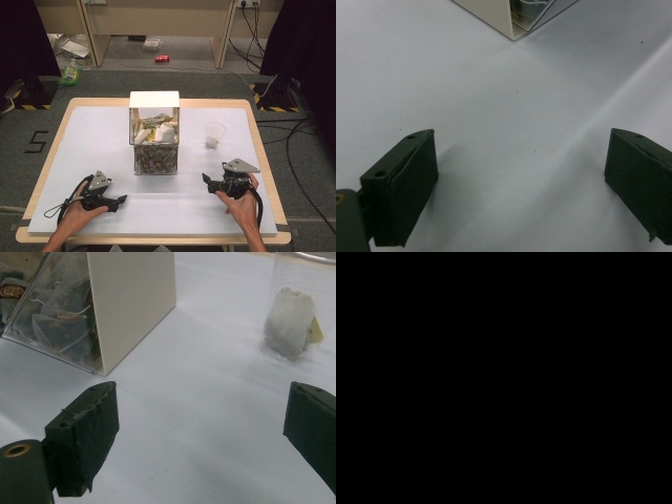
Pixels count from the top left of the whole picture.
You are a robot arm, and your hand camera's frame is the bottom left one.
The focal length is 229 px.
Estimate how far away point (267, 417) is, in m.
0.17
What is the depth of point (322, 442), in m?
0.08
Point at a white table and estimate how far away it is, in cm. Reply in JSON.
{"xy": [195, 389], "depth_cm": 19.1}
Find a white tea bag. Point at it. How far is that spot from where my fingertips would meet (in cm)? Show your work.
Where the fingertips would meet: at (198, 395), depth ≈ 11.2 cm
White tea bag: at (289, 322), depth ≈ 17.7 cm
Ahead = object depth − fingertip depth = 17.7 − 11.2 = 6.5 cm
Right of the fingertips ≈ 7.6 cm
Down from the fingertips ≈ -5.2 cm
Straight-line distance = √(ahead² + right² + down²) = √(6.5² + 7.6² + (-5.2)²) = 11.3 cm
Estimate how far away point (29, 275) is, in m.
0.21
